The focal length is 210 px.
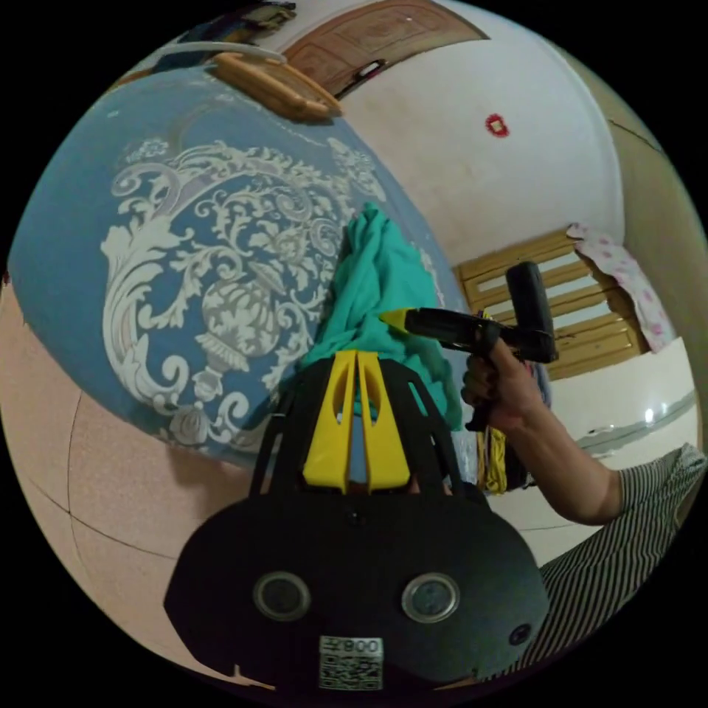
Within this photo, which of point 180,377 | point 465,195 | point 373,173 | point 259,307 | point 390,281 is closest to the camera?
point 180,377

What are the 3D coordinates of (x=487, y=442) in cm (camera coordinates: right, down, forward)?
(62.1, 39.3, 82.1)

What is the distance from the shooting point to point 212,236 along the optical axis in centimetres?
16.3

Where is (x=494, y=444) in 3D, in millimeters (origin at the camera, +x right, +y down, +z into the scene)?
(645, 393, 792)

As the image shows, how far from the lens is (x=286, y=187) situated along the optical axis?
260 millimetres

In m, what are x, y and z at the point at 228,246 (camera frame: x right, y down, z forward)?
(-0.137, -0.122, 0.178)

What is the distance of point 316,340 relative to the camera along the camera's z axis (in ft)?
0.825

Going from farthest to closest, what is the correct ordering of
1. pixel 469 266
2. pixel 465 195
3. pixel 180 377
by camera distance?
pixel 469 266
pixel 465 195
pixel 180 377

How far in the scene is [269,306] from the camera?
208 mm

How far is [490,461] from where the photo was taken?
0.763 meters

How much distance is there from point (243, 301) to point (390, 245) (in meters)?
0.298

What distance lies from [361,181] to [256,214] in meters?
0.478

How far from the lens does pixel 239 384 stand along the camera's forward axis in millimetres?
162

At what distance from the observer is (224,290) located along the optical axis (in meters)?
0.170

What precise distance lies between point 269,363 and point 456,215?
319.5cm

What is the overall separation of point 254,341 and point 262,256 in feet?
0.353

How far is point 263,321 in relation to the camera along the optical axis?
0.651ft

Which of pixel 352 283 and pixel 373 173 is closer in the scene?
pixel 352 283

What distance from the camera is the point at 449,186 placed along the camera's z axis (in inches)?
74.25

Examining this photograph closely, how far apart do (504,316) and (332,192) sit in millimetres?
2592

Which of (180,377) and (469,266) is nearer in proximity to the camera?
(180,377)

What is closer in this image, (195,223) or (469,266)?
(195,223)

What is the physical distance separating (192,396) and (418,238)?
87.0 cm
